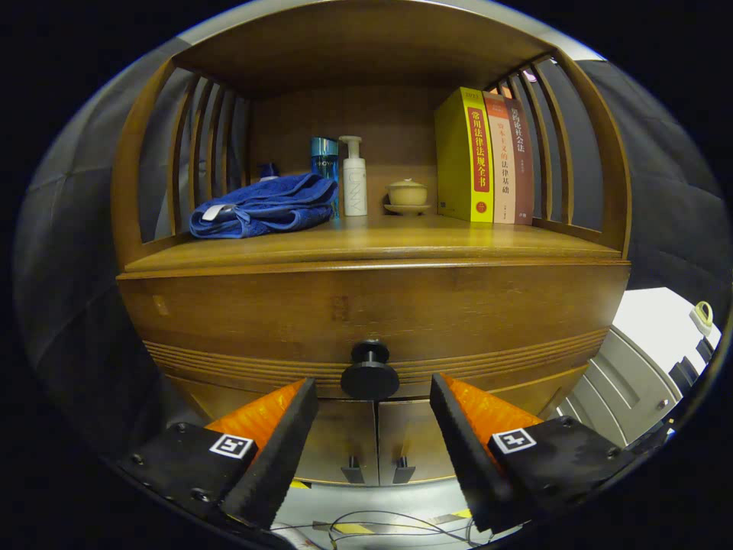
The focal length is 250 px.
| lens-to-blue towel near (263, 205) distance | 25.8 centimeters |
| more distant: pixel (396, 330) or pixel (294, 134) | pixel (294, 134) |
| distance camera to the drawer near (366, 321) | 17.2 centimeters |
| estimated depth of pixel (316, 258) | 16.1 centimeters |
| depth at pixel (221, 308) | 17.0 centimeters |
